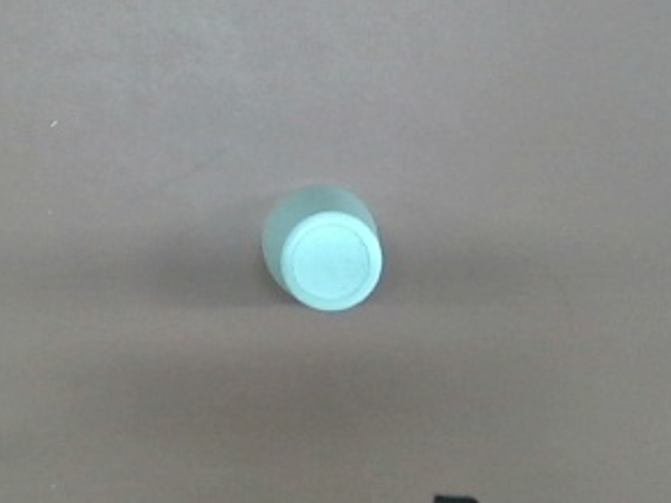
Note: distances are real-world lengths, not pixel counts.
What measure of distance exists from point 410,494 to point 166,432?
0.167 metres

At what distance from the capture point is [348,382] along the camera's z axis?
59.6 cm

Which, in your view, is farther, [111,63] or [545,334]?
[545,334]

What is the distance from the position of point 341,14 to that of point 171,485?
1.077 feet

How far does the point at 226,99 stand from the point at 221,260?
4.10 inches

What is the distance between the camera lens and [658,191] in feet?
1.964

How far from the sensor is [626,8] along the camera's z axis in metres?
0.579

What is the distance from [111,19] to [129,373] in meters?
0.230

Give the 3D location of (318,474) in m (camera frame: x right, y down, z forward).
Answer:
(-0.013, 0.147, 0.603)

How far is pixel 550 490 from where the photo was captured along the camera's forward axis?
0.621 m

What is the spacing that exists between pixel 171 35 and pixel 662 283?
0.358 meters

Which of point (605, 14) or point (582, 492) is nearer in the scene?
point (605, 14)

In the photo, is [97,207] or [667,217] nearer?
[97,207]

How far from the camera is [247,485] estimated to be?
59.9 cm

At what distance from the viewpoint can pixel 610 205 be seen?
23.50 inches

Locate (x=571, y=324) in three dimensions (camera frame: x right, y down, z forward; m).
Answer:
(0.152, 0.047, 0.606)

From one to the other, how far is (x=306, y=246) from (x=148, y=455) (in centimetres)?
19.8

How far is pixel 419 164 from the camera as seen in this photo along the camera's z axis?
0.581 metres

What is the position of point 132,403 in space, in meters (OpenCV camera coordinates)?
(-0.135, 0.100, 0.583)

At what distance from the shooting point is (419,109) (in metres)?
0.576

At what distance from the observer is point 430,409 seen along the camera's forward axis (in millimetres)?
605
